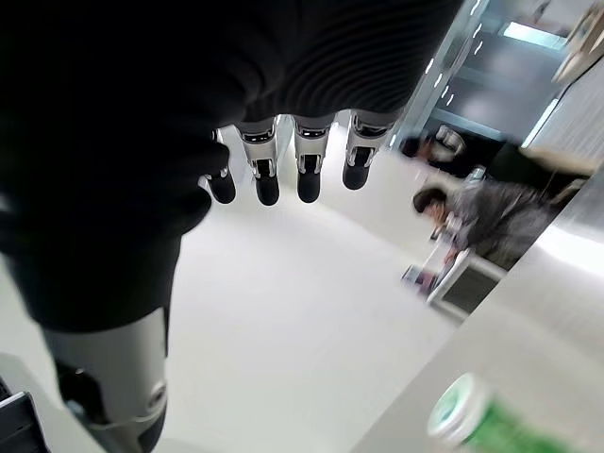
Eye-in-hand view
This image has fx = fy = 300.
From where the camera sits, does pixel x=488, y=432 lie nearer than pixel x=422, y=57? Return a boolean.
false
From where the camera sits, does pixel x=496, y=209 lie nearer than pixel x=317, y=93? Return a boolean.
false
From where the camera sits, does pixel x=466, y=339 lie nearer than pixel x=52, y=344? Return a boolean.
false
